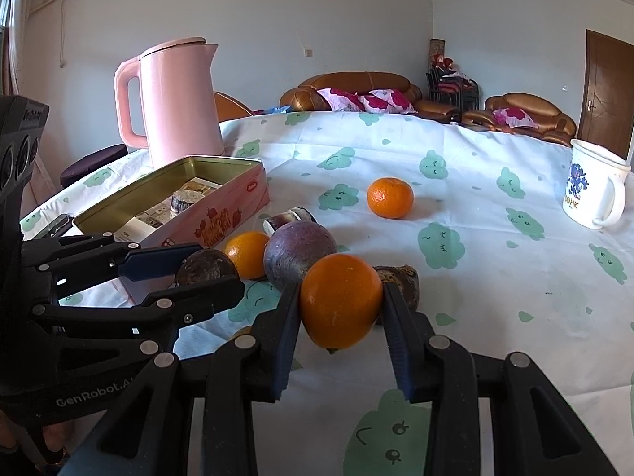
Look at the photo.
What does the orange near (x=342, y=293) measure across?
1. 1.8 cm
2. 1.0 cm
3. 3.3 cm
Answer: 3
